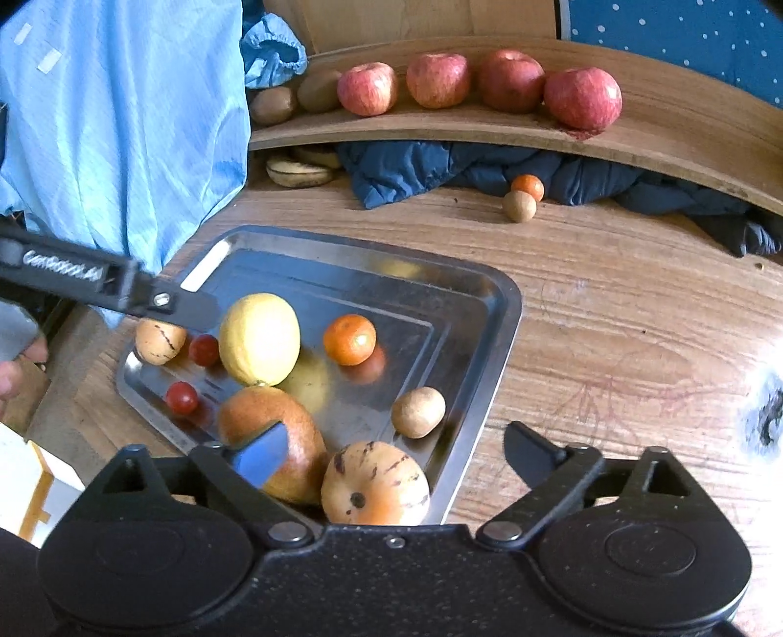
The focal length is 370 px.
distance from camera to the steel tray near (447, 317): 9.7 inches
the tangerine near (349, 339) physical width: 1.3 inches
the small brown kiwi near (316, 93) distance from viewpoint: 13.4 inches
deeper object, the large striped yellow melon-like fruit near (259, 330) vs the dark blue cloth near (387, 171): the dark blue cloth
